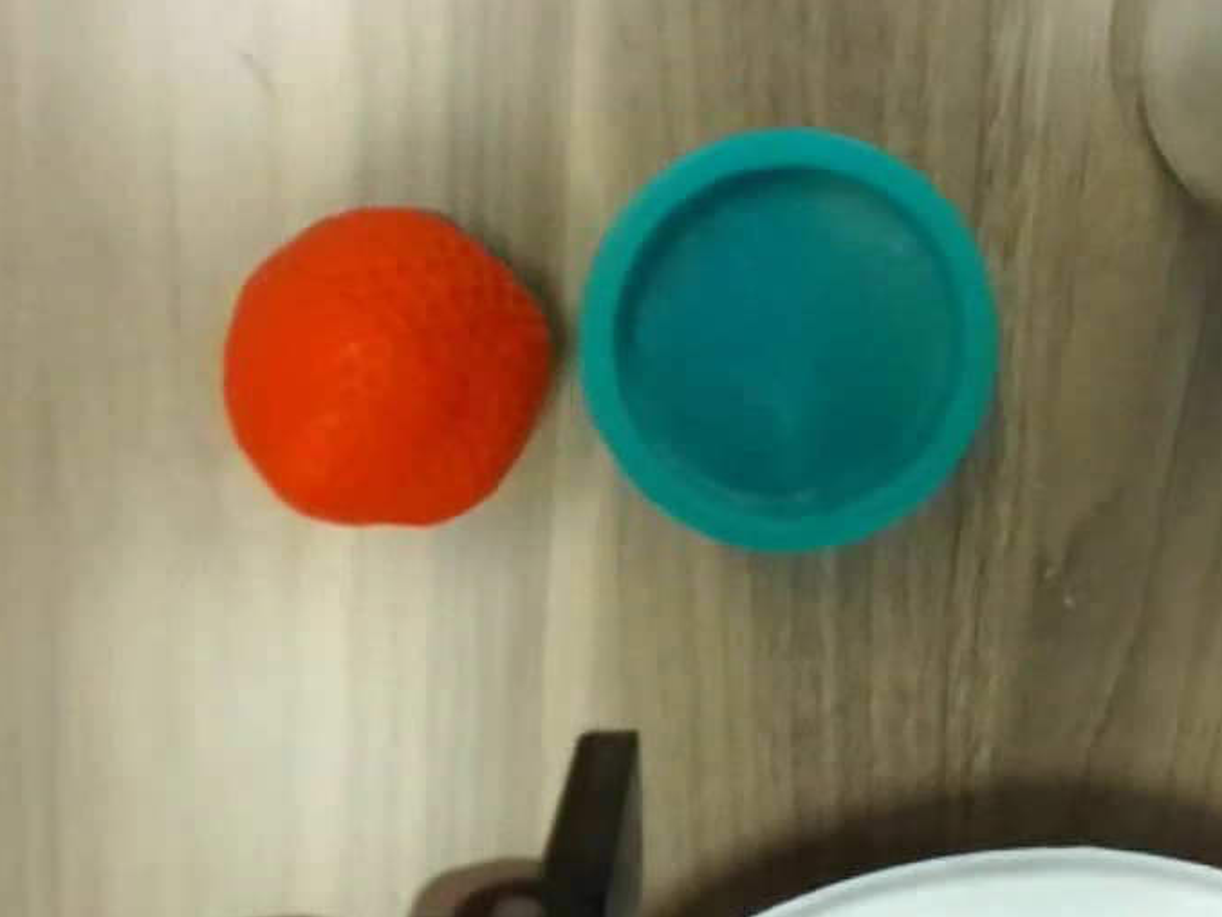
the dimpled red-orange ball located at 387,367_width - 0.044 m
spatial distance the dimpled red-orange ball located at 387,367 to the wood tabletop located at 94,699 - 0.099 m
nearer to lens (the wood tabletop located at 94,699 / the dimpled red-orange ball located at 387,367) - The dimpled red-orange ball
